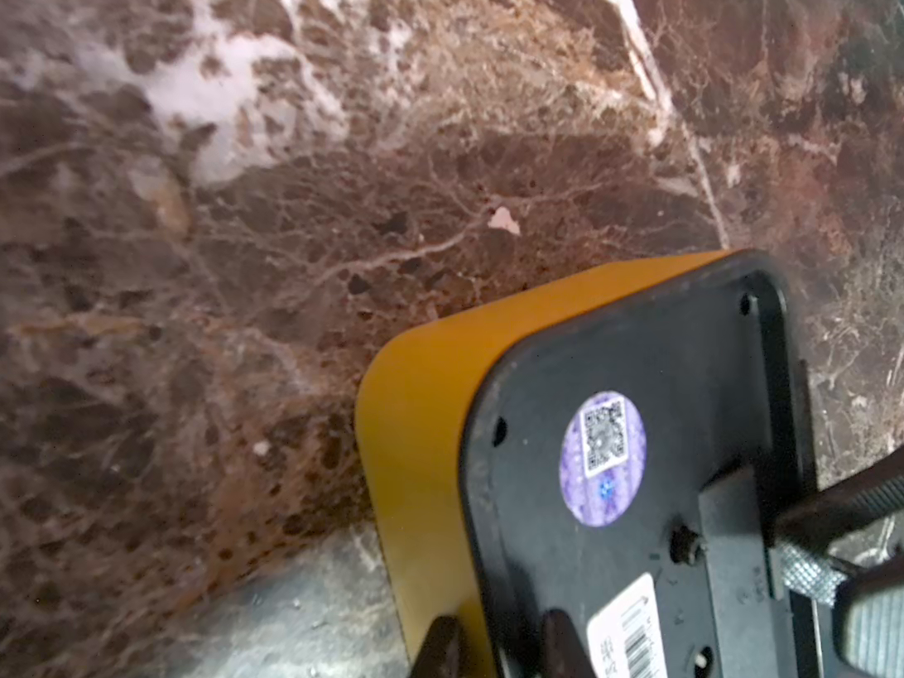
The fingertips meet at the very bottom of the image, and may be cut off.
**The round purple sticker: lateral and vertical shift needed to align the TCP? No need to be exact. Spell it out.**
right: two centimetres, up: two centimetres

**If I'm looking through this camera, how far away is the white barcode label at (623, 628)? No need to be exact. Spell it out.**
eleven centimetres

**Right or left: which way to slide the gripper toward the white barcode label at (623, 628)?**
right

**i need the depth for the round purple sticker
No need to be exact. Spell it out.**
ten centimetres

